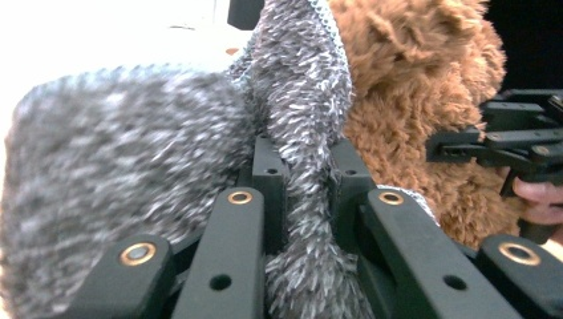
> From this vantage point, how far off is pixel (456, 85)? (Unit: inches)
I'd estimate 7.4 inches.
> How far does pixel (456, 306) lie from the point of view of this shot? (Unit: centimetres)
4.7 centimetres from the camera.
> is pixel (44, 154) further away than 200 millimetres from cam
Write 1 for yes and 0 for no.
0
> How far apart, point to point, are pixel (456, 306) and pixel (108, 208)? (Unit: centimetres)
Somewhere around 10.6 centimetres.
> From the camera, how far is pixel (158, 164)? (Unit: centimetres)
That's 10.8 centimetres.
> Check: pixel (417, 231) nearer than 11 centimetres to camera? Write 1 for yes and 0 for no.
1
